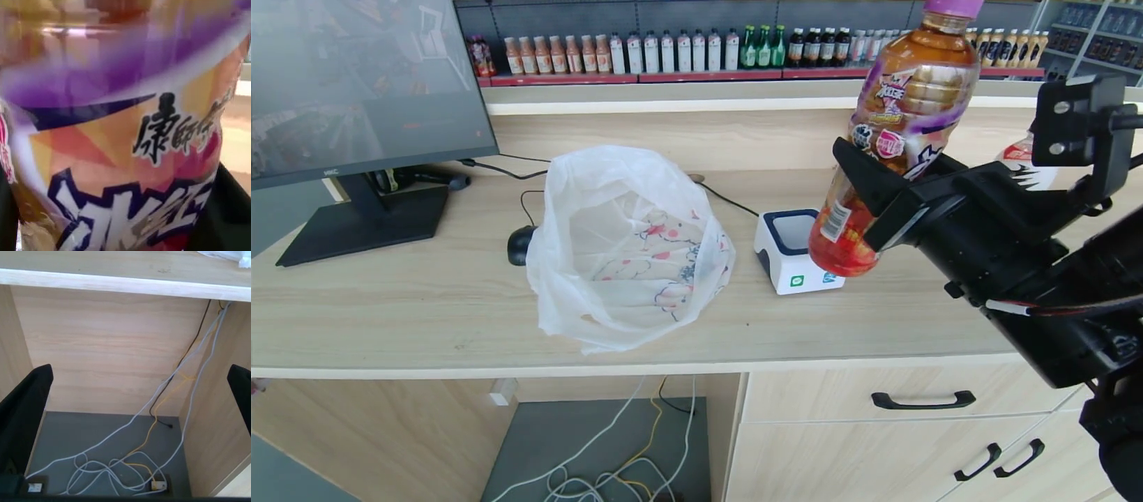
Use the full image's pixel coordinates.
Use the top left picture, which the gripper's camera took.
What distance separates the bottle at (123, 131) from the camera? [millimetres] Return JSON.
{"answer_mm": 67}
What distance separates pixel (194, 1) from the camera? [millimetres] Return JSON.
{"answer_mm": 60}
What distance separates pixel (143, 135) from the camera? [millimetres] Return JSON.
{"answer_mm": 68}
What distance separates pixel (137, 237) from the camera? [millimetres] Return JSON.
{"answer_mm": 81}
